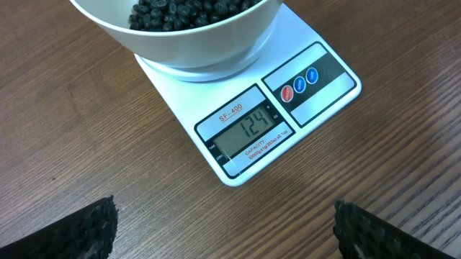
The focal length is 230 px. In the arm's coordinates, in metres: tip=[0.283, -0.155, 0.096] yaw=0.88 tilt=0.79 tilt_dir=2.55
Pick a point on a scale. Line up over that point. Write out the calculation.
Scale: at (248, 103)
Where the gripper would land: (242, 211)
Offset right in the picture ≈ 0.006 m
Offset up in the picture ≈ 0.088 m
Picture right, in the arm's axes = (cos(yaw), sin(yaw)) = (cos(0.88), sin(0.88)) = (0.637, 0.771)
Picture up, in the arm's axes = (-sin(yaw), cos(yaw)) = (-0.771, 0.637)
Move = offset right × picture right + offset up × picture up = 0.006 × (0.637, 0.771) + 0.088 × (-0.771, 0.637) = (-0.064, 0.061) m
Target = tip + move = (0.283, -0.155) + (-0.064, 0.061) = (0.219, -0.094) m
Length of the move = √((-0.064)² + 0.061²) = 0.088 m
Lined up to begin with (within 0.02 m)? 0.088 ≥ 0.02, so no
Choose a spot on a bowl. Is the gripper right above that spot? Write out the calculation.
Bowl: at (199, 47)
Where the gripper would land: (242, 211)
Offset right in the picture ≈ -0.022 m
Offset up in the picture ≈ 0.096 m
Picture right, in the arm's axes = (cos(yaw), sin(yaw)) = (cos(0.88), sin(0.88)) = (0.637, 0.771)
Picture up, in the arm's axes = (-sin(yaw), cos(yaw)) = (-0.771, 0.637)
Move = offset right × picture right + offset up × picture up = -0.022 × (0.637, 0.771) + 0.096 × (-0.771, 0.637) = (-0.088, 0.044) m
Target = tip + move = (0.283, -0.155) + (-0.088, 0.044) = (0.195, -0.111) m
Length of the move = √((-0.088)² + 0.044²) = 0.098 m
Lined up (within 0.02 m)? 0.098 ≥ 0.02, so no
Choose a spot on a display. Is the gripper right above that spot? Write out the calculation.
Display: at (255, 123)
Where the gripper would land: (242, 211)
Offset right in the picture ≈ 0.012 m
Offset up in the picture ≈ 0.071 m
Picture right, in the arm's axes = (cos(yaw), sin(yaw)) = (cos(0.88), sin(0.88)) = (0.637, 0.771)
Picture up, in the arm's axes = (-sin(yaw), cos(yaw)) = (-0.771, 0.637)
Move = offset right × picture right + offset up × picture up = 0.012 × (0.637, 0.771) + 0.071 × (-0.771, 0.637) = (-0.047, 0.054) m
Target = tip + move = (0.283, -0.155) + (-0.047, 0.054) = (0.236, -0.101) m
Length of the move = √((-0.047)² + 0.054²) = 0.072 m
Lined up (within 0.02 m)? 0.072 ≥ 0.02, so no
